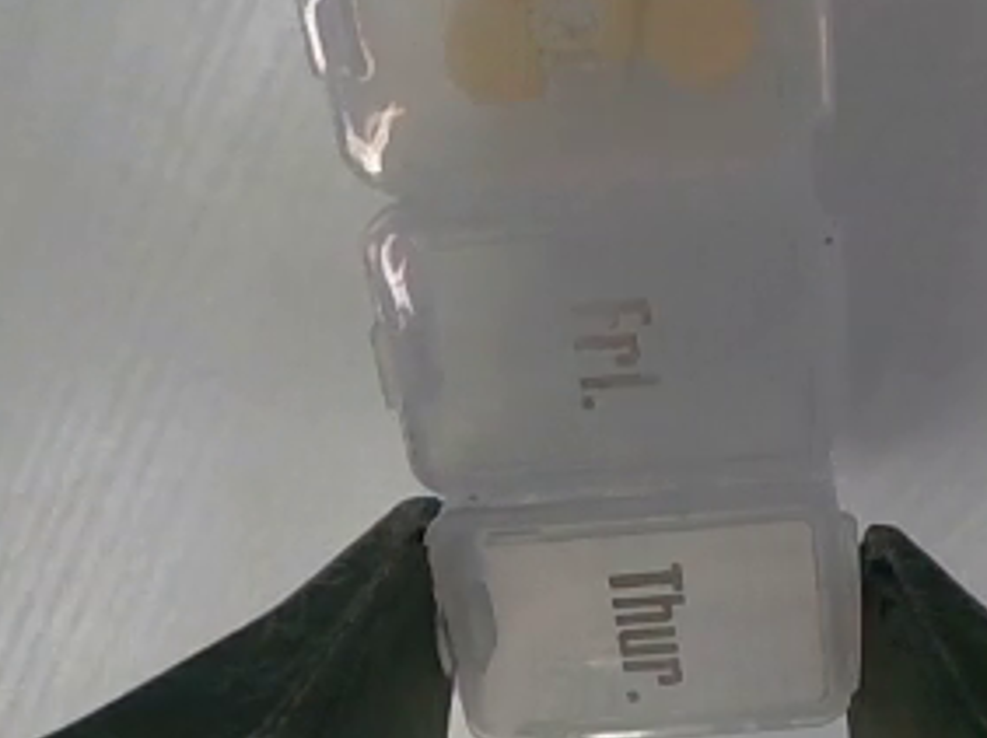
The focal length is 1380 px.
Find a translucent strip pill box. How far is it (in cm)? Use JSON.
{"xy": [565, 5], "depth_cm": 11.2}
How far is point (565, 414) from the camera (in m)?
0.119
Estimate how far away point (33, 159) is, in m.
0.145
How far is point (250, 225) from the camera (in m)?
0.148
